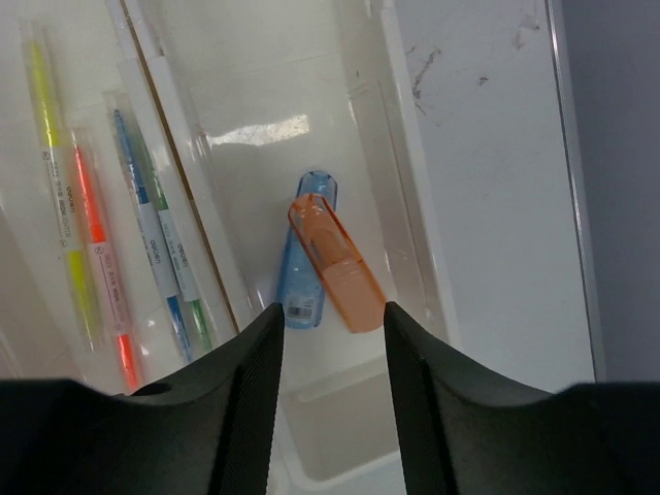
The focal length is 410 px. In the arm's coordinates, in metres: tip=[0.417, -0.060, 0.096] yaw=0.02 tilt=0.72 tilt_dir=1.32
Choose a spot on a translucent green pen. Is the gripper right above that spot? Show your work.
Translucent green pen: pixel (189, 298)
Going straight down, the gripper lands at: (304, 263)
Error right in the picture ~ -0.060 m
Error up in the picture ~ -0.017 m
Picture right, in the arm's axes = (cos(yaw), sin(yaw)) = (cos(0.02), sin(0.02)) = (1.000, 0.020)
Picture up, in the arm's axes = (-sin(yaw), cos(yaw)) = (-0.020, 1.000)
Move = error right * picture right + error up * picture up = -0.060 * (1.000, 0.020) + (-0.017) * (-0.020, 1.000) = (-0.060, -0.018) m
Target = tip + move = (0.417, -0.060) + (-0.060, -0.018) = (0.357, -0.078) m
Distance to move = sqrt((-0.060)**2 + (-0.018)**2) = 0.063 m
Lined up (within 0.02 m)? 0.063 >= 0.02, so no
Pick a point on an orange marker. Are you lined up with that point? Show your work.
Orange marker: pixel (104, 267)
Going straight down, the gripper lands at: (304, 263)
Error right in the picture ~ -0.100 m
Error up in the picture ~ 0.001 m
Picture right, in the arm's axes = (cos(yaw), sin(yaw)) = (cos(0.02), sin(0.02)) = (1.000, 0.020)
Picture up, in the arm's axes = (-sin(yaw), cos(yaw)) = (-0.020, 1.000)
Move = error right * picture right + error up * picture up = -0.100 * (1.000, 0.020) + 0.001 * (-0.020, 1.000) = (-0.100, -0.001) m
Target = tip + move = (0.417, -0.060) + (-0.100, -0.001) = (0.317, -0.061) m
Distance to move = sqrt((-0.100)**2 + (-0.001)**2) = 0.100 m
Lined up (within 0.02 m)? 0.100 >= 0.02, so no
